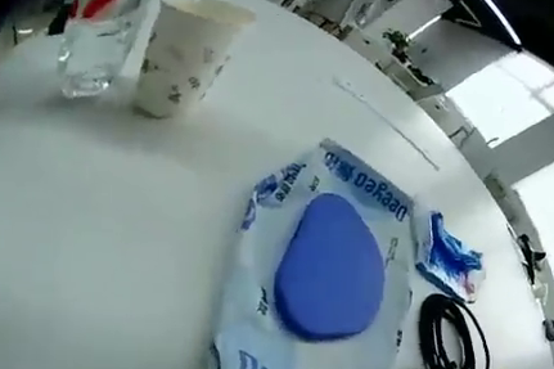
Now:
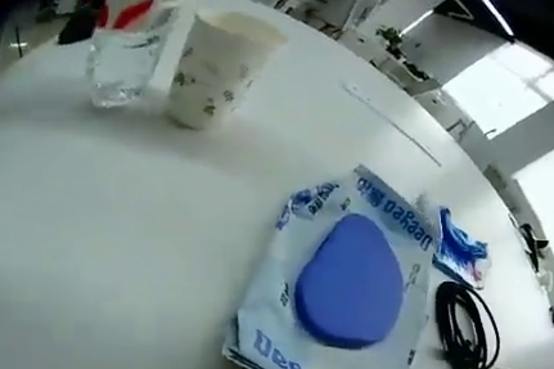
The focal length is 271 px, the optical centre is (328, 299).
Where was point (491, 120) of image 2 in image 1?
[493, 127]
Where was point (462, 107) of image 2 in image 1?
[464, 113]
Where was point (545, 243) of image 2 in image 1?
[542, 255]
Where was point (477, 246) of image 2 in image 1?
[471, 255]
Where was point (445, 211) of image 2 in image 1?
[437, 216]
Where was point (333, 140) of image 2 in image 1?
[318, 135]
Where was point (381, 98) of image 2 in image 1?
[379, 97]
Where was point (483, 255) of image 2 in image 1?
[478, 266]
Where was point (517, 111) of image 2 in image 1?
[520, 119]
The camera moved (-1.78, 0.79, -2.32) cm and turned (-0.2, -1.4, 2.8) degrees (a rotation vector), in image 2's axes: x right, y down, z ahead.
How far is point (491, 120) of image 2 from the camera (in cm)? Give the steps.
In image 1: (493, 127)
Lens distortion: too large to triangulate
Depth ~ 253.0 cm
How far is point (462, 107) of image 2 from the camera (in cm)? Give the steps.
In image 1: (464, 113)
Lens distortion: too large to triangulate
Depth ~ 292.1 cm
